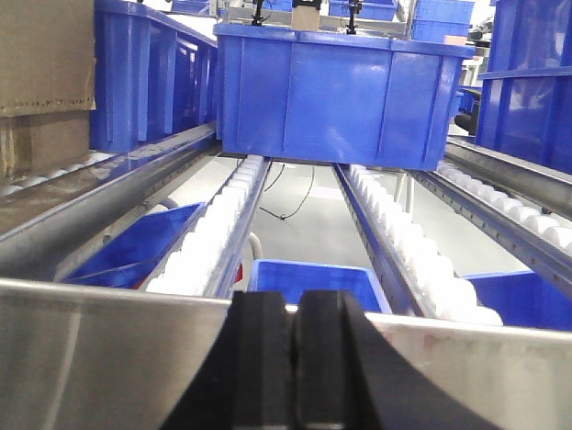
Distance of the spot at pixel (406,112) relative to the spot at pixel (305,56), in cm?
16.5 cm or so.
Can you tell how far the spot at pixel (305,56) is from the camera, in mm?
Around 621 mm.
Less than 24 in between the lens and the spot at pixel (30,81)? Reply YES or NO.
YES
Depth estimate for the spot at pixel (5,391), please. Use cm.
About 18.2 cm.
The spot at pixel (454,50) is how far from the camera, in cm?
About 60.6 cm from the camera.
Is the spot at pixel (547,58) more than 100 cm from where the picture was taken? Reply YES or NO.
NO
